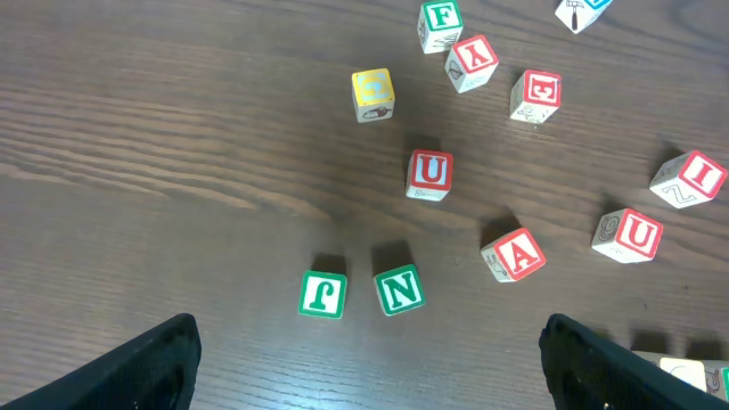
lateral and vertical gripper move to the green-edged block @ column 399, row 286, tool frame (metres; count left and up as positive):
[-0.02, -0.09]
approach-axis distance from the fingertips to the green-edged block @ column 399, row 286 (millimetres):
136
